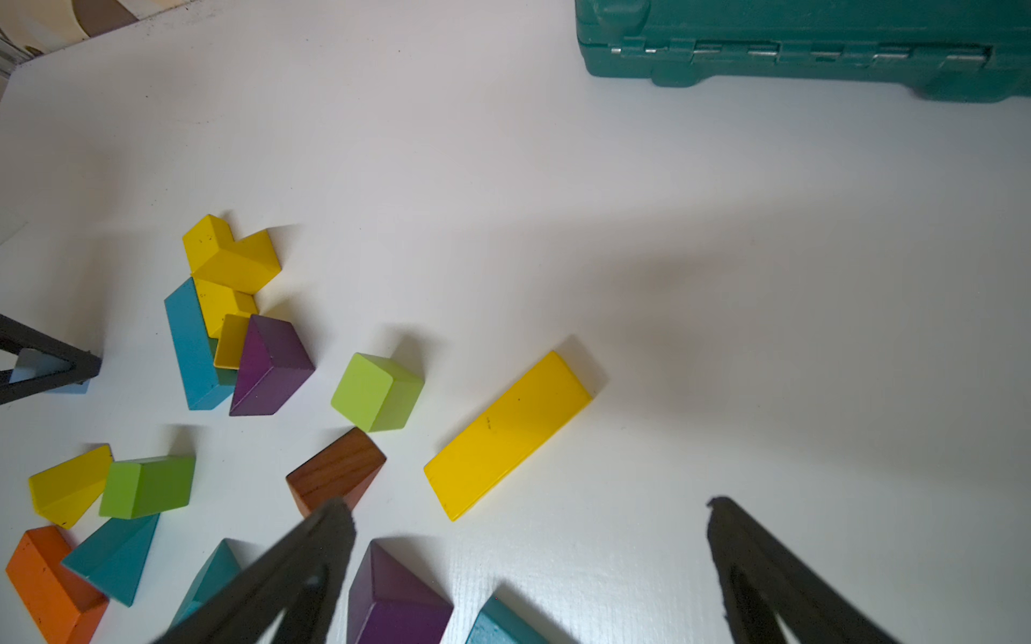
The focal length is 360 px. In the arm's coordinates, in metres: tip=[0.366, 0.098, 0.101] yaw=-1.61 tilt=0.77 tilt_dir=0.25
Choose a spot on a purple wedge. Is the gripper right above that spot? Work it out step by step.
Purple wedge: at (395, 601)
Spot straight below the gripper: (574, 473)
Error right in the picture ≈ -0.082 m
Error up in the picture ≈ -0.053 m
Picture right, in the arm's axes = (cos(yaw), sin(yaw)) = (cos(-1.61), sin(-1.61)) = (-0.039, -0.999)
Picture up, in the arm's axes = (-sin(yaw), cos(yaw)) = (0.999, -0.039)
Move = error right × picture right + error up × picture up = -0.082 × (-0.039, -0.999) + (-0.053) × (0.999, -0.039) = (-0.050, 0.084) m
New position = tip + move = (0.366, 0.098) + (-0.050, 0.084) = (0.316, 0.182) m
Length of the move = √((-0.050)² + 0.084²) = 0.098 m
Lined up (within 0.02 m)? 0.098 ≥ 0.02, so no
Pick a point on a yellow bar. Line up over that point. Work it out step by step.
Yellow bar: at (508, 435)
Spot straight below the gripper: (574, 473)
Error right in the picture ≈ -0.030 m
Error up in the picture ≈ 0.017 m
Picture right, in the arm's axes = (cos(yaw), sin(yaw)) = (cos(-1.61), sin(-1.61)) = (-0.039, -0.999)
Picture up, in the arm's axes = (-sin(yaw), cos(yaw)) = (0.999, -0.039)
Move = error right × picture right + error up × picture up = -0.030 × (-0.039, -0.999) + 0.017 × (0.999, -0.039) = (0.018, 0.029) m
New position = tip + move = (0.366, 0.098) + (0.018, 0.029) = (0.384, 0.127) m
Length of the move = √(0.018² + 0.029²) = 0.034 m
Lined up before moving (within 0.02 m)? 0.034 ≥ 0.02, so no
